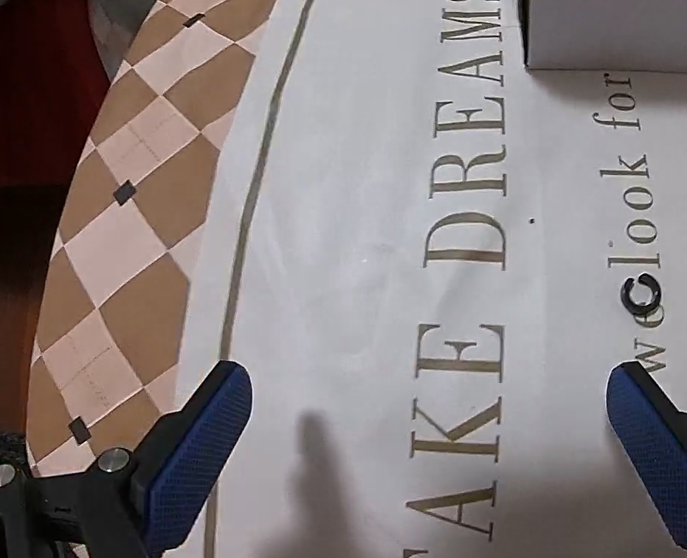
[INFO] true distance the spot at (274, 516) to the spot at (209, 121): 17.7 centimetres
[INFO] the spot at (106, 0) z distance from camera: 30.0 centimetres
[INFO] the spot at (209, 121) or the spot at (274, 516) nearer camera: the spot at (274, 516)
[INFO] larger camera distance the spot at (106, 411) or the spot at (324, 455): the spot at (106, 411)
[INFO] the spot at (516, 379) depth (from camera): 13.4 centimetres
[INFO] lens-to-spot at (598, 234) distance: 13.7 centimetres
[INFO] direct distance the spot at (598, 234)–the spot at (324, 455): 12.1 centimetres
